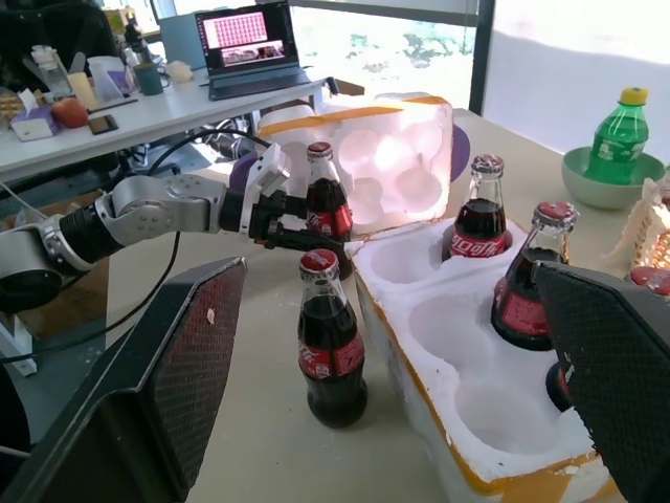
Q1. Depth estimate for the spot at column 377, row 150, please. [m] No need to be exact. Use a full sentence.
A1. The z-distance from the camera to the spot at column 377, row 150 is 0.54m.

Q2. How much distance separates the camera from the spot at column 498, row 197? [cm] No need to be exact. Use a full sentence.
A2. The spot at column 498, row 197 appears at a camera distance of 38cm.

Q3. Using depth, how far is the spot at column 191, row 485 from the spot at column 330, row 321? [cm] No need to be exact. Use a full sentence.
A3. The segment joining the spot at column 191, row 485 and the spot at column 330, row 321 has a length of 24cm.

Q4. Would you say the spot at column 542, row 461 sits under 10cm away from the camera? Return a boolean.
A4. False

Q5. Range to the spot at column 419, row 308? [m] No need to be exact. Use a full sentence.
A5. In this image, the depth of the spot at column 419, row 308 is roughly 0.35m.

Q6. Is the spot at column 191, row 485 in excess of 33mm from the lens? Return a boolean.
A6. True

